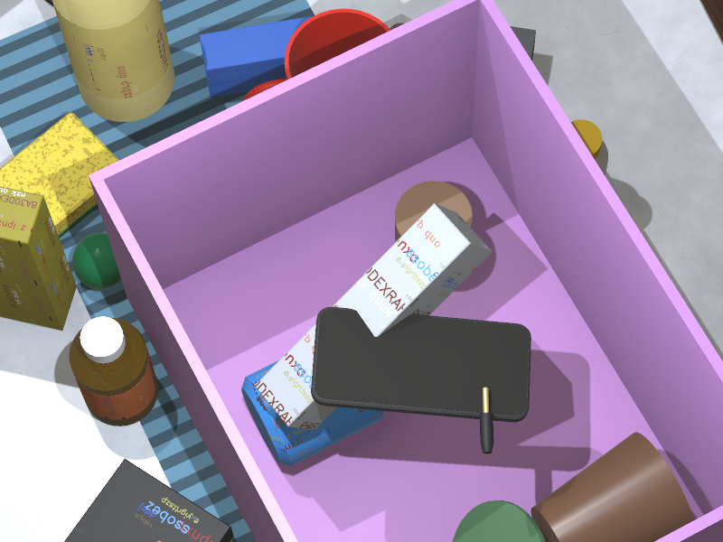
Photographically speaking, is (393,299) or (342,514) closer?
(393,299)

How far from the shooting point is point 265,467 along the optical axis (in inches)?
64.14

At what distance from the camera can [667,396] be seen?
5.092 feet

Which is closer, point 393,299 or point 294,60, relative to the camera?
point 393,299

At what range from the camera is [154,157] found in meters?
1.49

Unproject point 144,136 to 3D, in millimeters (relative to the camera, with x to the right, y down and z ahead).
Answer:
(-169, -104, 1737)

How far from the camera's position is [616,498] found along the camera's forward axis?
60.20 inches

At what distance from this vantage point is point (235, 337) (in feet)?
5.47

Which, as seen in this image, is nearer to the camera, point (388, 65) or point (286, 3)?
point (388, 65)

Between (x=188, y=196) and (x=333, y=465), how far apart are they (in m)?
0.23

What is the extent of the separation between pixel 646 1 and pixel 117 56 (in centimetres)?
43.1

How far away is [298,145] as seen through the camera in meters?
1.59

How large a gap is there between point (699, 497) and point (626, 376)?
103 millimetres

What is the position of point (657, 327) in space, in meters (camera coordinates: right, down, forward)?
(0.198, 0.038, 1.497)

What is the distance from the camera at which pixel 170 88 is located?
1.74 metres

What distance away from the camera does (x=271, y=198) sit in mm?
1640

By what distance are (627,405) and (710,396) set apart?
0.622 ft
